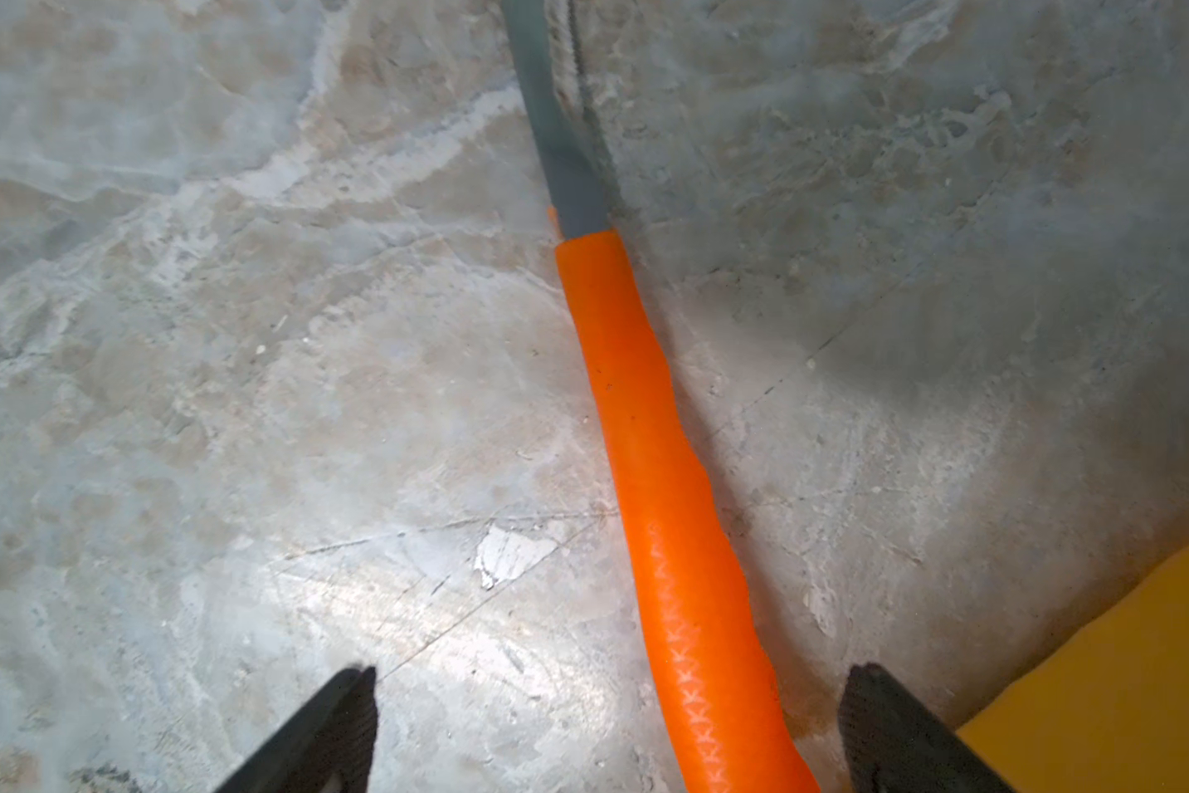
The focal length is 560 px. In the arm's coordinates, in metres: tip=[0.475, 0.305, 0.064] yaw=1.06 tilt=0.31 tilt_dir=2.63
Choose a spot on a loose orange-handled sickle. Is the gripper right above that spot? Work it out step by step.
Loose orange-handled sickle: at (675, 532)
Going straight down, the gripper lands at: (601, 547)
Offset right in the image ≈ 0.018 m
Offset up in the image ≈ 0.010 m
Image right, in the arm's axes = (cos(yaw), sin(yaw)) = (cos(1.06), sin(1.06)) = (0.489, 0.872)
Image up, in the arm's axes = (-sin(yaw), cos(yaw)) = (-0.872, 0.489)
Move = offset right × image right + offset up × image up = 0.018 × (0.489, 0.872) + 0.010 × (-0.872, 0.489) = (0.000, 0.021) m
New position = tip + move = (0.475, 0.305) + (0.000, 0.021) = (0.475, 0.326) m
Length of the move = √(0.000² + 0.021²) = 0.021 m
Lined up (within 0.02 m)? 0.021 ≥ 0.02, so no
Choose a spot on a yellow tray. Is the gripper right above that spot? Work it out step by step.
Yellow tray: at (1167, 707)
Going straight down, the gripper lands at: (601, 547)
Offset right in the image ≈ 0.112 m
Offset up in the image ≈ -0.011 m
Image right, in the arm's axes = (cos(yaw), sin(yaw)) = (cos(1.06), sin(1.06)) = (0.489, 0.872)
Image up, in the arm's axes = (-sin(yaw), cos(yaw)) = (-0.872, 0.489)
Move = offset right × image right + offset up × image up = 0.112 × (0.489, 0.872) + (-0.011) × (-0.872, 0.489) = (0.064, 0.092) m
New position = tip + move = (0.475, 0.305) + (0.064, 0.092) = (0.539, 0.397) m
Length of the move = √(0.064² + 0.092²) = 0.112 m
Lined up (within 0.02 m)? 0.112 ≥ 0.02, so no
